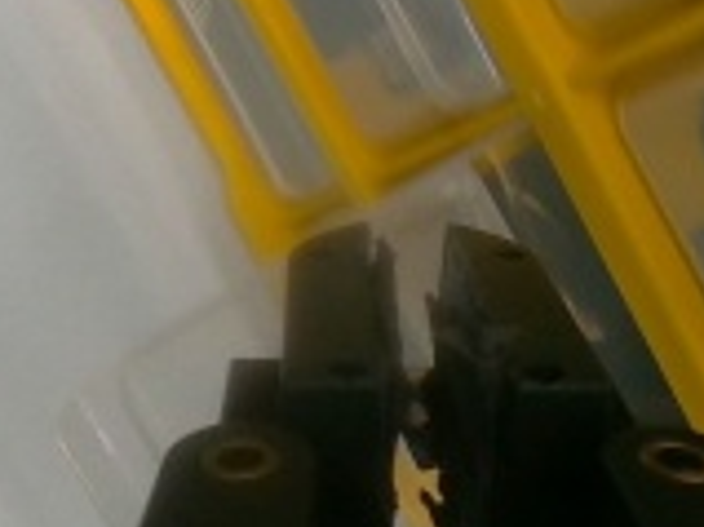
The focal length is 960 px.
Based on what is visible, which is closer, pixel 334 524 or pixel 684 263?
pixel 334 524

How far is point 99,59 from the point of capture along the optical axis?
0.34 meters

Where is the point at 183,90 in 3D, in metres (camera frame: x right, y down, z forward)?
(-0.058, -0.060, 0.331)

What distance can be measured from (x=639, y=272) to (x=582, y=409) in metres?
0.08

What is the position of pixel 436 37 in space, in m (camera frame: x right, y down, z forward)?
(0.014, -0.038, 0.164)

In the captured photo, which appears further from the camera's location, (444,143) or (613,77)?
(444,143)

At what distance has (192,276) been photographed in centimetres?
34.4

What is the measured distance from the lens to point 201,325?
0.34 metres

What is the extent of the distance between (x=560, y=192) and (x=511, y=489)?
92mm

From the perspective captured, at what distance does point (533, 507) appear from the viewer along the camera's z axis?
0.264 ft

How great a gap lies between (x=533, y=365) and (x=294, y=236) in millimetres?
248

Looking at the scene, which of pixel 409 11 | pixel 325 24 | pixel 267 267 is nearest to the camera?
pixel 409 11

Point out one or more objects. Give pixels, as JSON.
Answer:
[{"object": "drawer", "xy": [254, 347]}]

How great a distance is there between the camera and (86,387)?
331 mm

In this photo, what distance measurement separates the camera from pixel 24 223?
328 millimetres

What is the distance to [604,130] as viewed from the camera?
0.15m

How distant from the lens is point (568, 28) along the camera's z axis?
147 mm

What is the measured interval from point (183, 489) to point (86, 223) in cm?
27.8
